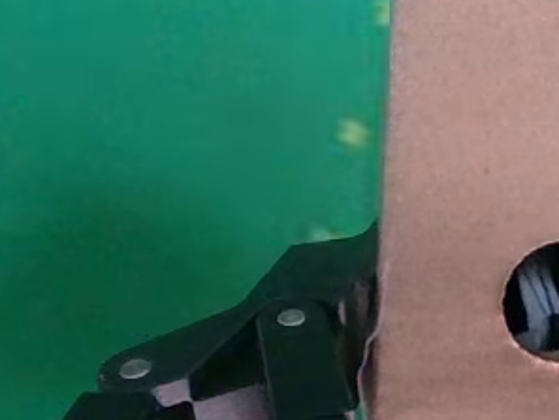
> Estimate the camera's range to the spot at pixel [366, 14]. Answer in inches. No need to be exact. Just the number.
16
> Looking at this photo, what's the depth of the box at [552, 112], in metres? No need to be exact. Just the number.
0.12
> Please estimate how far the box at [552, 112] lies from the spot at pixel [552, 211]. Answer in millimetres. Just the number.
16
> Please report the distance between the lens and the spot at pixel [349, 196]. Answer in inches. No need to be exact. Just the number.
16
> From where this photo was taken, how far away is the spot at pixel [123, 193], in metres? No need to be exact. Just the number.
0.41
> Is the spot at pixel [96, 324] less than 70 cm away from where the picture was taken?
Yes
